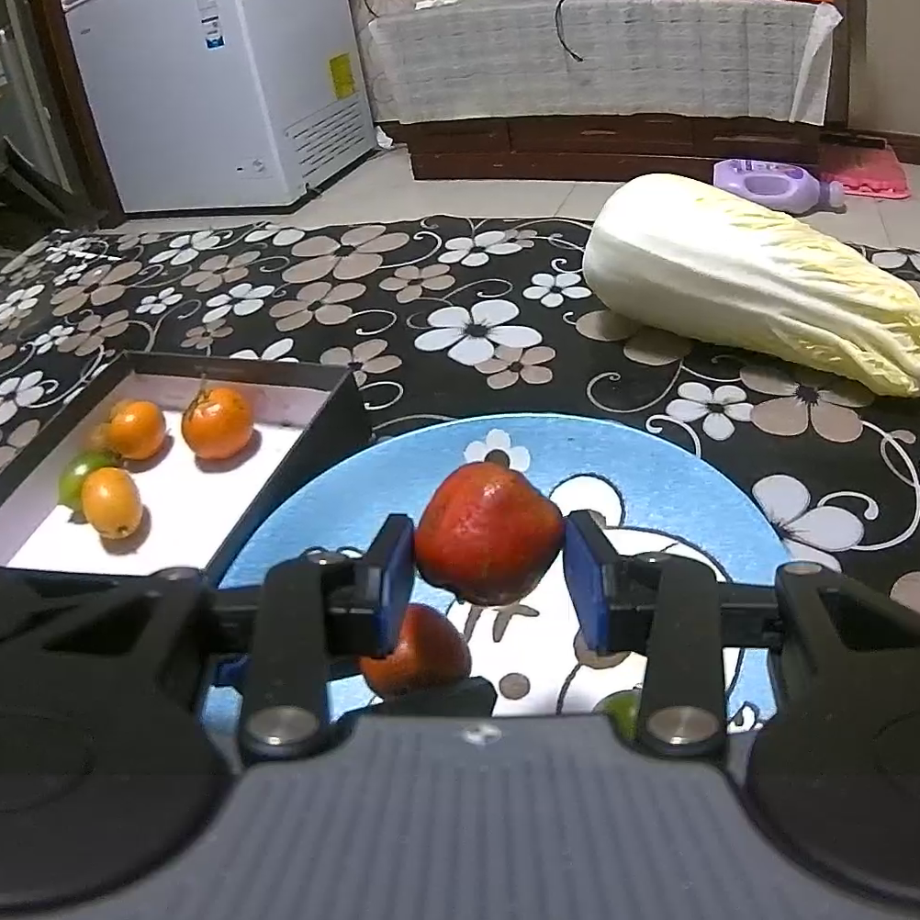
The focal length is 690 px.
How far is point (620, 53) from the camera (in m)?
1.55
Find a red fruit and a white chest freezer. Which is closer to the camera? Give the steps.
Red fruit: at (486, 537), depth ≈ 13.4 cm
White chest freezer: at (221, 69), depth ≈ 172.2 cm
Depths: 13.4 < 172.2
Closer: red fruit
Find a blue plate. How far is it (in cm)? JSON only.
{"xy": [659, 500], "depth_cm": 25.9}
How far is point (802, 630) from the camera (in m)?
0.07
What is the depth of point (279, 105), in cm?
181.5
